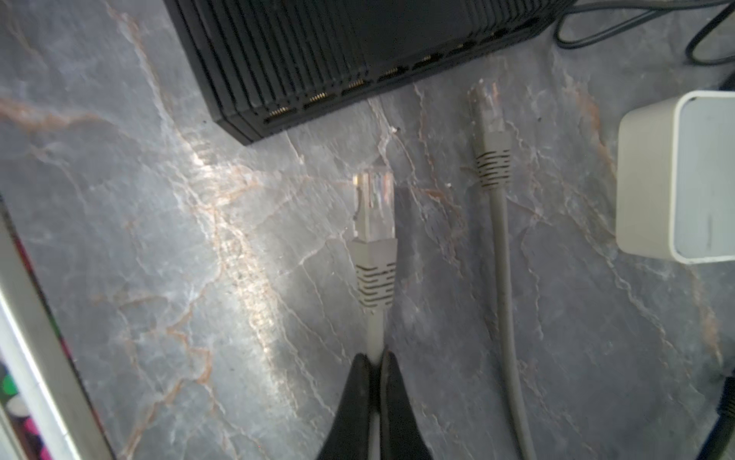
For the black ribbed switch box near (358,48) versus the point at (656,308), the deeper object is the point at (656,308).
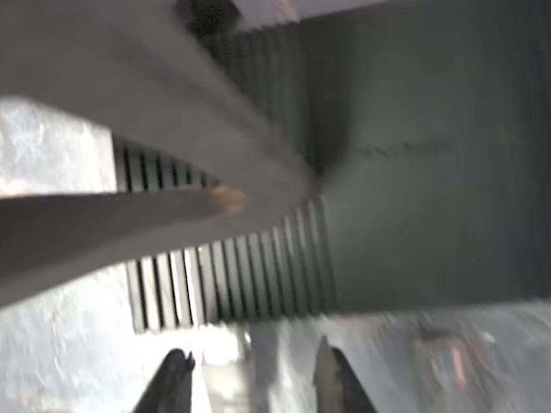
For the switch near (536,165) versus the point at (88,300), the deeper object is the point at (88,300).
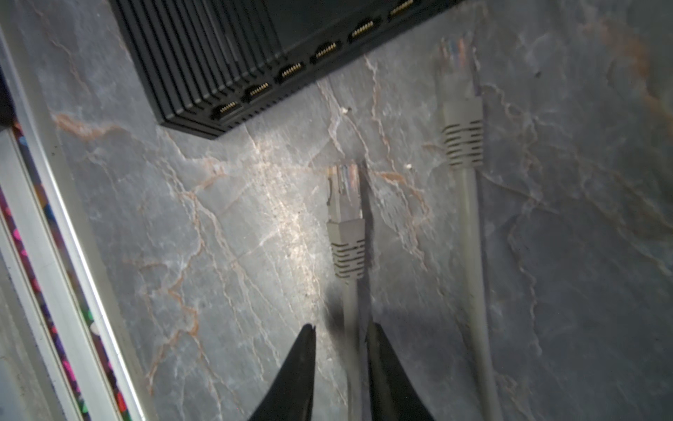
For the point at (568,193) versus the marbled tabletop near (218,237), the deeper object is the marbled tabletop near (218,237).
